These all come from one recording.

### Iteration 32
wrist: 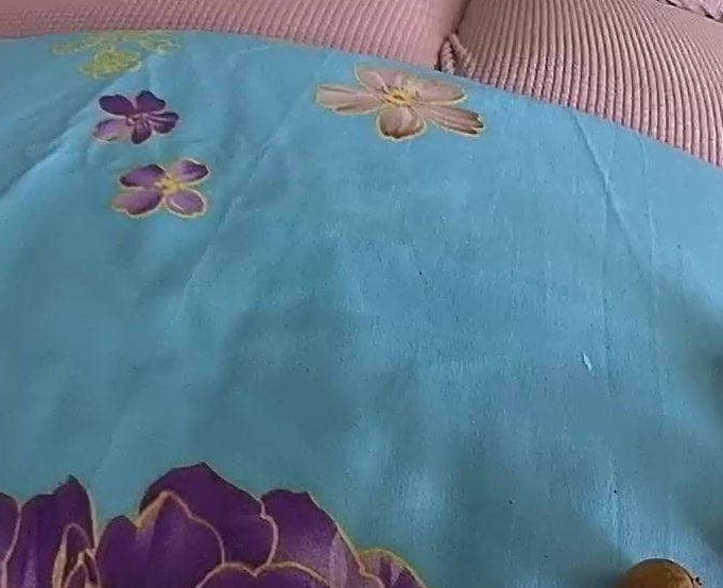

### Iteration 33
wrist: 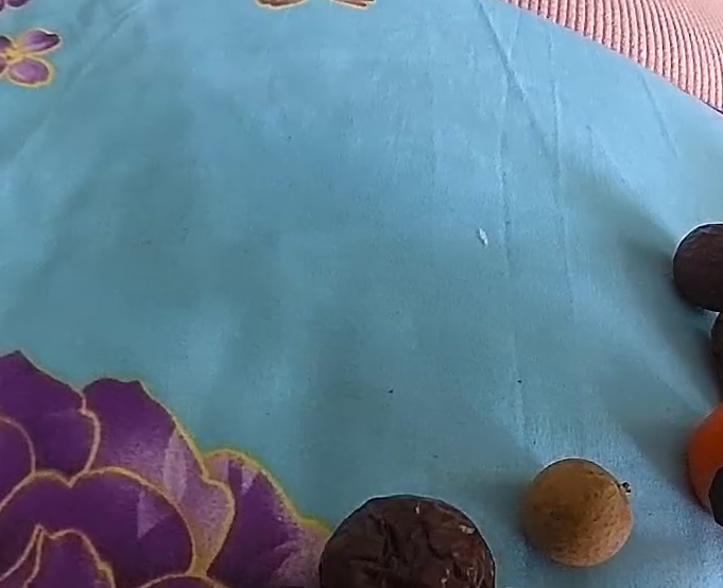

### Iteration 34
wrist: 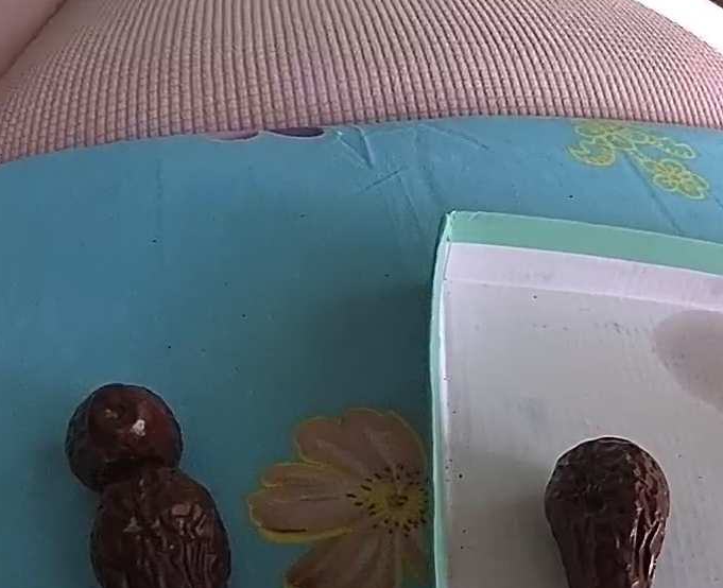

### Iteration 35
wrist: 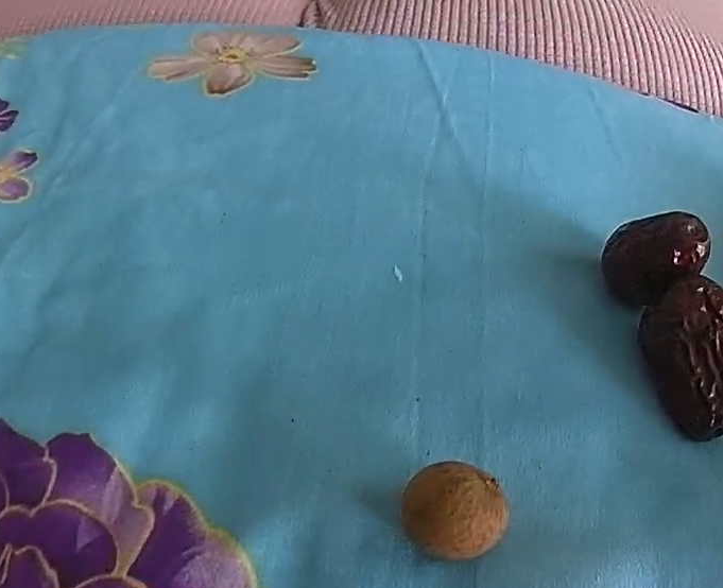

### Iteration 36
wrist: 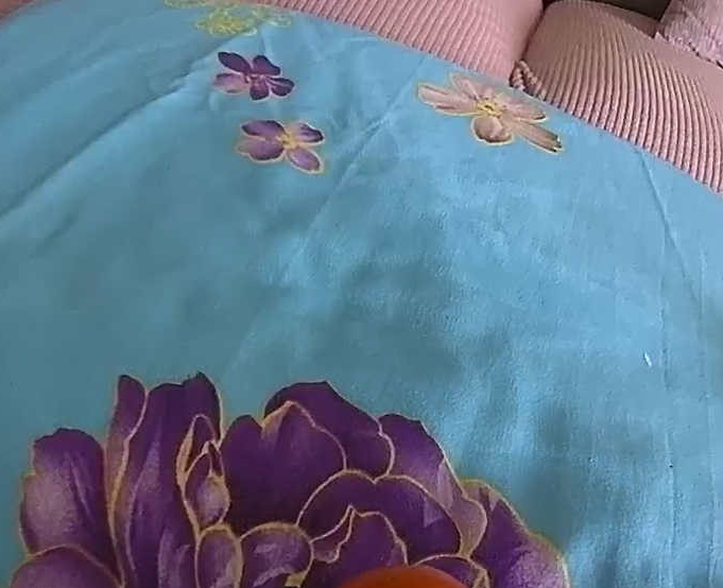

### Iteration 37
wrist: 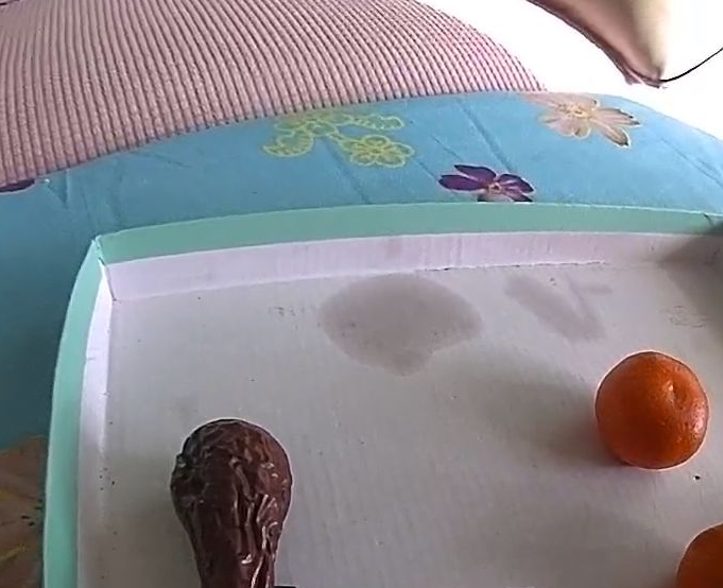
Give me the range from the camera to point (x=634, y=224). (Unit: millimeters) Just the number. 279
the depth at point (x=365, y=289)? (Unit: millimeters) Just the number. 257
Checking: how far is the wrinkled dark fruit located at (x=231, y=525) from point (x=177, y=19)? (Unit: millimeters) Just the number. 445
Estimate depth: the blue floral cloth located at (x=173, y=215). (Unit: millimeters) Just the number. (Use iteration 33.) 174
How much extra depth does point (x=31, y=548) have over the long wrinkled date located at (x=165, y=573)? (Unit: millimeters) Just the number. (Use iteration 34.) 24
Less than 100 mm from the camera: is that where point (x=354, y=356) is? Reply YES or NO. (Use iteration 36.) NO
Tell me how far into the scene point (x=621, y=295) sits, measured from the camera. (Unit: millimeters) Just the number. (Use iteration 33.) 206
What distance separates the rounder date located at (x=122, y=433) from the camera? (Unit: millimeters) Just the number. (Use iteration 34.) 156
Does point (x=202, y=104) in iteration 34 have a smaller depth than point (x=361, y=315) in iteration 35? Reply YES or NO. NO
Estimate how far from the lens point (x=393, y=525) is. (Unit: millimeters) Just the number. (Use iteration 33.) 108
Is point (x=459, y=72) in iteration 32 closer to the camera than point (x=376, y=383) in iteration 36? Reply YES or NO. NO
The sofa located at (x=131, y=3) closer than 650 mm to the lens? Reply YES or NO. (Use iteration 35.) YES
